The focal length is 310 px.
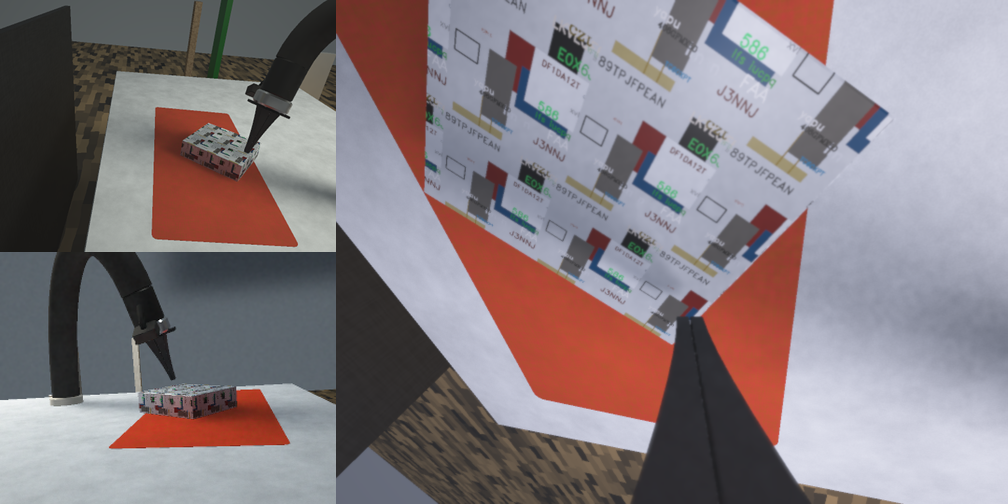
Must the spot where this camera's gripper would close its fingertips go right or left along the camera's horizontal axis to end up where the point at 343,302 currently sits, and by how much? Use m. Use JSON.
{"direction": "left", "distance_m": 0.473}

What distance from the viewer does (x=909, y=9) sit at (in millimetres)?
114

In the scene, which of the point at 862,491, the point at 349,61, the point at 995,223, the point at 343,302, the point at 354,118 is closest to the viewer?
the point at 995,223

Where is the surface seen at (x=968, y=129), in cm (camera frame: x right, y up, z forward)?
(12.3, 5.1, 12.8)

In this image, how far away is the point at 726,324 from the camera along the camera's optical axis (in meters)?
0.22

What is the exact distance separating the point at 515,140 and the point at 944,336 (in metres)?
0.25

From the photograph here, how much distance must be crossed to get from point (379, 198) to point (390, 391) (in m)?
0.41

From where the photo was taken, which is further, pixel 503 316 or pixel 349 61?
pixel 503 316

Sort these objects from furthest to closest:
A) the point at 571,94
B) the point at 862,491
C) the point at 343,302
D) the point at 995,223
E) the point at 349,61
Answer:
the point at 343,302
the point at 862,491
the point at 349,61
the point at 995,223
the point at 571,94

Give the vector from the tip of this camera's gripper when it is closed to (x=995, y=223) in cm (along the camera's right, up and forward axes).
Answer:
(14.3, 4.5, 0.1)

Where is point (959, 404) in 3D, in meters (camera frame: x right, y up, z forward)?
(0.191, -0.102, 0.205)

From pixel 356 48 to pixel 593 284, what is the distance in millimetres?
200

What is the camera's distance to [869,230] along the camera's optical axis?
0.16 meters

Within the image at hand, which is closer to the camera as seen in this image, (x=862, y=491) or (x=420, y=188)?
(x=420, y=188)

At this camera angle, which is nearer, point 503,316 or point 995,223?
point 995,223

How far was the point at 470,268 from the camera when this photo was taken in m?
0.26

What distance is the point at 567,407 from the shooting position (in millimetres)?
352

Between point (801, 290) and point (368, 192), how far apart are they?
1.106ft

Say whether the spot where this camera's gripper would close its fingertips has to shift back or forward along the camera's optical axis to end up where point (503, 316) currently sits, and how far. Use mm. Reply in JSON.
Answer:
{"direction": "forward", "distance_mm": 146}

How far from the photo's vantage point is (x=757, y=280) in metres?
0.19

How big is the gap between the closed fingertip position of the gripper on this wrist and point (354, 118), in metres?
0.27

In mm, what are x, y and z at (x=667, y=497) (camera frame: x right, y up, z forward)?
(-1, -46, 57)

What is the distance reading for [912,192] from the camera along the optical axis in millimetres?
146

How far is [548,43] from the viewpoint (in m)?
0.11

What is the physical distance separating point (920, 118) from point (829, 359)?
155 millimetres

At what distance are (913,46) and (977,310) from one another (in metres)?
0.14

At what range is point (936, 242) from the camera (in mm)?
155
